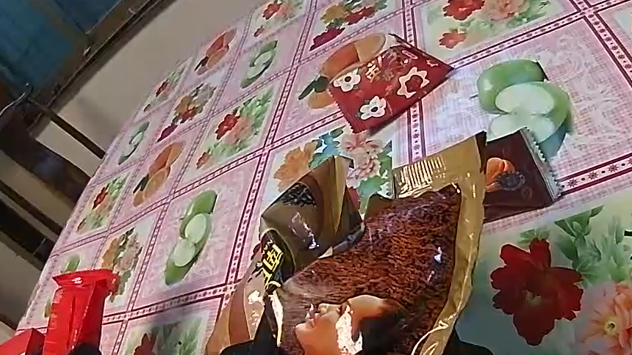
Prompt: If the dark maroon packet at (x=519, y=181)'s image x-coordinate (increasing rightward) were mistakenly reported using the flowered packet at (x=380, y=88)'s, would the value be too small or too large?
Response: too small

Prompt: Were the flowered packet at (x=380, y=88) swapped with the dark maroon packet at (x=519, y=181), would the flowered packet at (x=380, y=88) move toward the left side of the frame?
Response: no

Prompt: If a flash went off at the camera, which object would its light reach last, the dark brown packet at (x=311, y=217) or the dark maroon packet at (x=519, y=181)?
Response: the dark maroon packet

Prompt: If objects in the photo were listed from top to bottom, which of the dark maroon packet at (x=519, y=181) or the flowered packet at (x=380, y=88) would come later?
Response: the dark maroon packet

